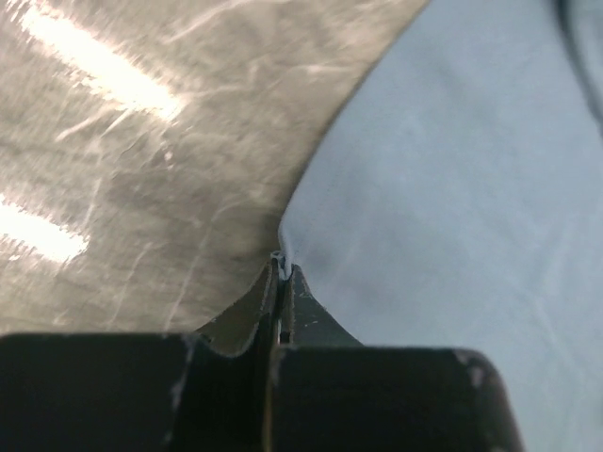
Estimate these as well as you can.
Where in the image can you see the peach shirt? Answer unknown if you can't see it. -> unknown
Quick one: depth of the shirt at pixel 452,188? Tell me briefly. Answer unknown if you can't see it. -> The shirt at pixel 452,188 sits 21.7 cm from the camera.
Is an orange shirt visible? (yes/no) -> No
